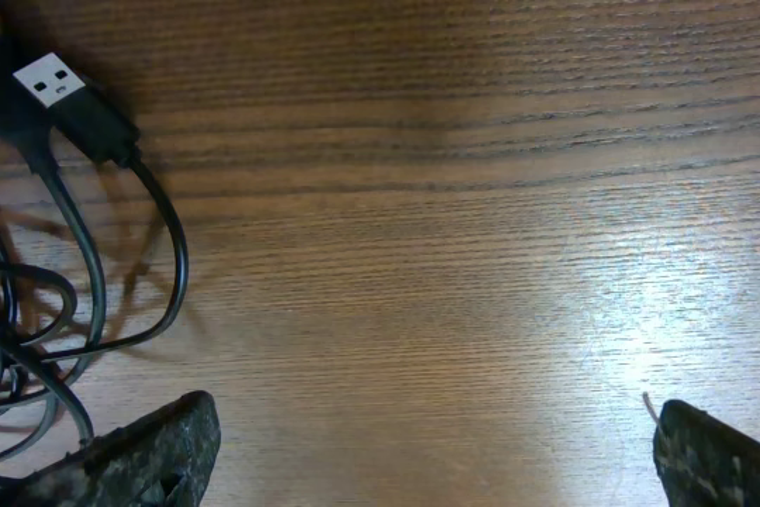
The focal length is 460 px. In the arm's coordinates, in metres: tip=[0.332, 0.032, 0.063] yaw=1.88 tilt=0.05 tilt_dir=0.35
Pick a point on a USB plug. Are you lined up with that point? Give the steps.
USB plug: pixel (93, 124)
Spot straight below the gripper: (441, 257)
Gap right in the image ≈ -0.099 m
Gap up in the image ≈ 0.047 m
Image right, in the arm's axes = (cos(yaw), sin(yaw)) = (cos(1.88), sin(1.88)) = (-0.304, 0.953)
Image up, in the arm's axes = (-sin(yaw), cos(yaw)) = (-0.953, -0.304)
Move = gap right × image right + gap up × image up = -0.099 × (-0.304, 0.953) + 0.047 × (-0.953, -0.304) = (-0.015, -0.109) m
New position = tip + move = (0.332, 0.032) + (-0.015, -0.109) = (0.317, -0.077) m
Length of the move = √((-0.015)² + (-0.109)²) = 0.110 m
Lined up (within 0.02 m)? 0.110 ≥ 0.02, so no
